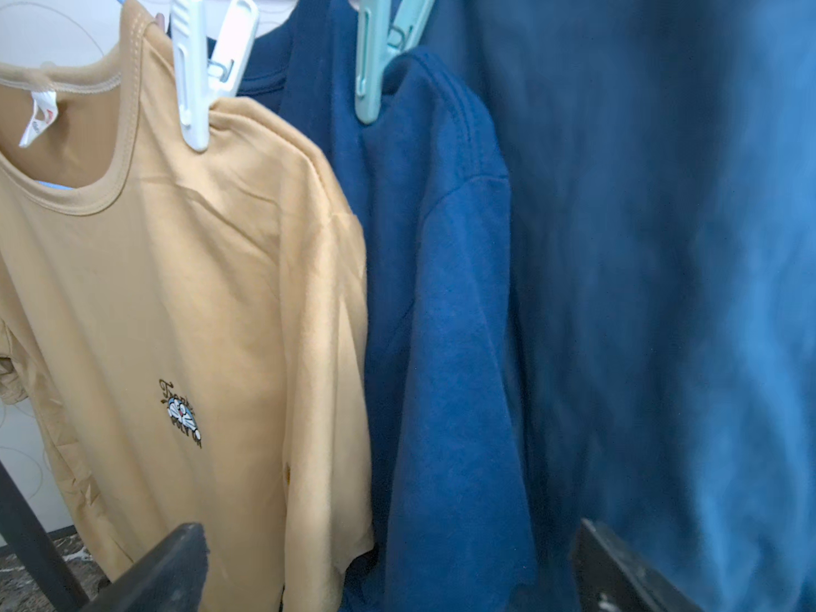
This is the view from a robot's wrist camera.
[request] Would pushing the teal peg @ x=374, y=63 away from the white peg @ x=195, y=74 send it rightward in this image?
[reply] yes
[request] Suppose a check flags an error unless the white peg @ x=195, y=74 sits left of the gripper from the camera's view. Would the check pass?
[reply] yes
